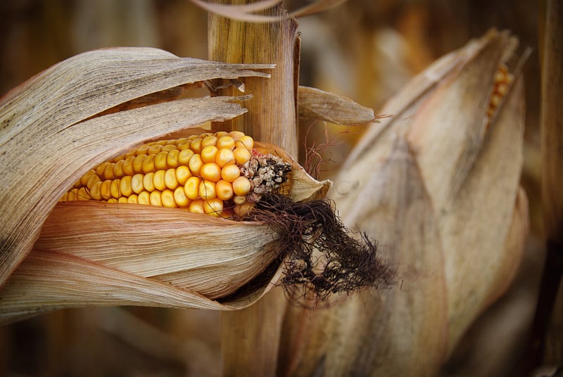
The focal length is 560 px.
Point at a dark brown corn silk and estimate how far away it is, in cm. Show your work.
Position in the image: (320, 250)
Edges: (257, 203), (383, 288)
Span in the image = √((383 − 257)² + (288 − 203)²) = 152 px
Actual span ≈ 7.0 cm
Distance = focal length × actual span / span in the image = 560 × 7.0 / 152 = 25.8 cm
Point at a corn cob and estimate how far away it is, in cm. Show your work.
Position in the image: (187, 175)
Edges: (60, 198), (288, 169)
Span in the image = √((288 − 60)² + (198 − 169)²) = 230 px
Actual span ≈ 9.9 cm
Distance = focal length × actual span / span in the image = 560 × 9.9 / 230 = 24.1 cm
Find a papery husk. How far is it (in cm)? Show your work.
Position in the image: (331, 107)
Edges: (298, 99), (374, 118)
Span in the image = √((374 − 298)² + (118 − 99)²) = 78 px
Actual span ≈ 4.1 cm
Distance = focal length × actual span / span in the image = 560 × 4.1 / 78 = 29.4 cm
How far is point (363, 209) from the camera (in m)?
0.337
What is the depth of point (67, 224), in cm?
25.4
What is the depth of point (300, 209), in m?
0.241
